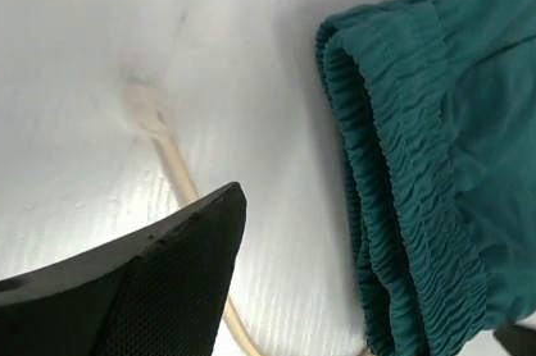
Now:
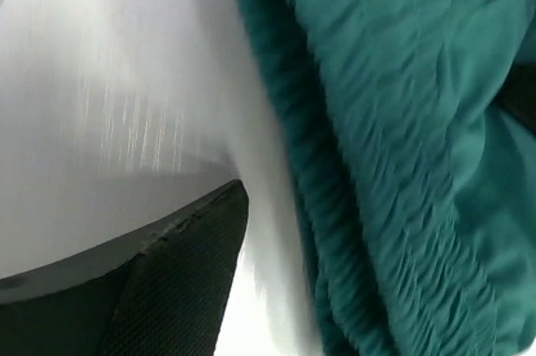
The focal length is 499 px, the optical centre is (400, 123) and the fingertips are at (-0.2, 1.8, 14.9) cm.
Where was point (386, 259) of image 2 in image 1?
[406, 222]
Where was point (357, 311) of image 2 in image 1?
[387, 266]
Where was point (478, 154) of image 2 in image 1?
[476, 166]
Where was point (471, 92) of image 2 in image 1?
[469, 125]
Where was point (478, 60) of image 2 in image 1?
[474, 103]
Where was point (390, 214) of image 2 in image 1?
[410, 193]
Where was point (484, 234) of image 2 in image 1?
[476, 224]
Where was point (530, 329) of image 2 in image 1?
[517, 307]
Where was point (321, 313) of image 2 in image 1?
[362, 273]
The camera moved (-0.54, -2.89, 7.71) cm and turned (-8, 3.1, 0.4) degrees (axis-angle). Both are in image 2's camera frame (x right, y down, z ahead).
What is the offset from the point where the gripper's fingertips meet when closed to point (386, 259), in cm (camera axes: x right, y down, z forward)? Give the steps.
Match in image 1: (406, 222)
Lens distortion: small
With the camera's turn undone = (406, 222) rotated by (8, -3.1, -0.4) degrees = (380, 151)
Disparity in y = 151 - 259 = -108 px
Pixels from centre = 151 - 123 = 28 px
Depth = (focal length · move down - pixels from centre · move ahead) / disparity = (499 · (-2.89) - 28 · 7.71) / (-108) = (-1442.11 - 215.88) / (-108) = -1657.99 / (-108) = 15.4 cm
Right of the camera = (x - centre x) · depth / focal length = (386 - 400) · 15.4 / 499 = -0.4 cm
Down from the camera = (y - centre y) · depth / focal length = (259 - 123) · 15.4 / 499 = 4.2 cm
From the fingertips = (right, down, depth) - fingertips = (-0.4, 4.2, 15.4) - (-0.2, 1.8, 14.9) = (-0.2, 2.4, 0.5) cm
Between the fingers? no
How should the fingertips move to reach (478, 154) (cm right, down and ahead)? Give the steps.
Match in image 1: (476, 166)
Lens distortion: small
With the camera's turn undone = (476, 166) rotated by (8, -3.1, -0.4) degrees = (448, 96)
Disparity in y = 96 - 154 = -58 px
Pixels from centre = 96 - 123 = -27 px
Depth = (focal length · move down - pixels from centre · move ahead) / disparity = (499 · (-2.89) - (-27) · 7.71) / (-58) = (-1442.11 - (-208.17)) / (-58) = -1233.94 / (-58) = 21.3 cm
Right of the camera = (x - centre x) · depth / focal length = (478 - 400) · 21.3 / 499 = 3.3 cm
Down from the camera = (y - centre y) · depth / focal length = (154 - 123) · 21.3 / 499 = 1.3 cm
From the fingertips = (right, down, depth) - fingertips = (3.3, 1.3, 21.3) - (-0.2, 1.8, 14.9) = (3.5, -0.5, 6.4) cm
Between the fingers? no
